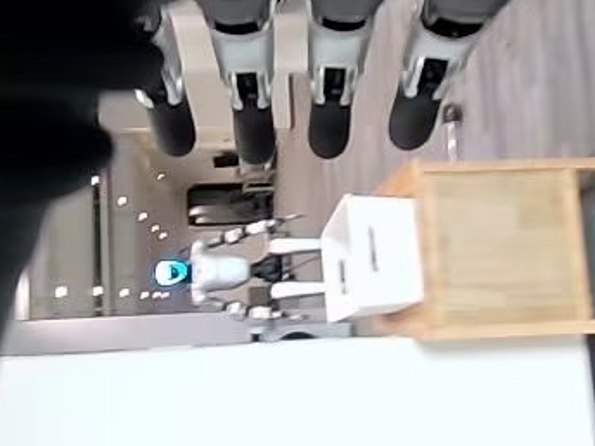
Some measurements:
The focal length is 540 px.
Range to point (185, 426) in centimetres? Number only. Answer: 104.8
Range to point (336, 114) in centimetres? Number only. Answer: 21.0
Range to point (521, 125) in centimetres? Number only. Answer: 145.8
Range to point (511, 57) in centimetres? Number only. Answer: 152.1
